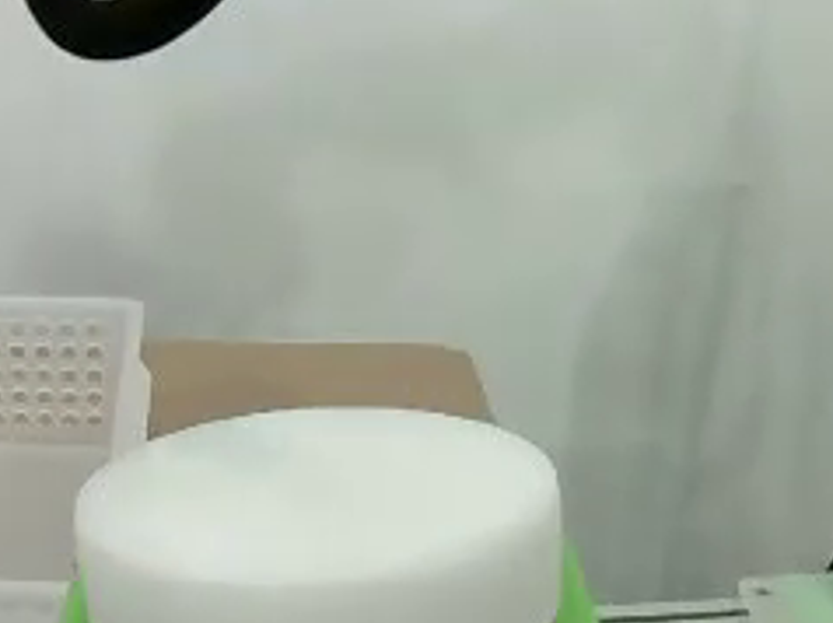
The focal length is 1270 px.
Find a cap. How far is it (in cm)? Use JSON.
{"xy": [313, 558], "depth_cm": 10.9}
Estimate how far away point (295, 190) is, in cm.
144.5
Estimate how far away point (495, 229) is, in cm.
146.8
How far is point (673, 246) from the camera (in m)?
1.475
